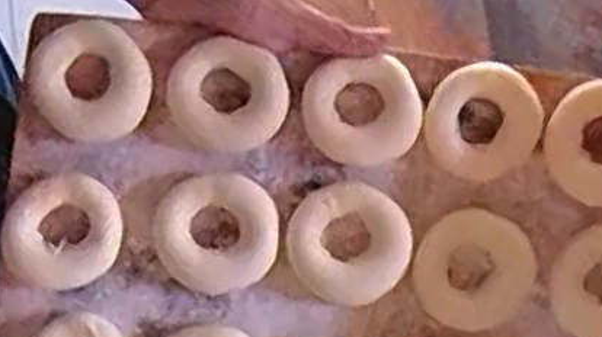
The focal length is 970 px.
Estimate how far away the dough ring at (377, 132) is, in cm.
59.5
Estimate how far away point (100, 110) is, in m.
0.579
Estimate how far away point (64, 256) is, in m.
0.579
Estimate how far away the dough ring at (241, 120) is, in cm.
60.1
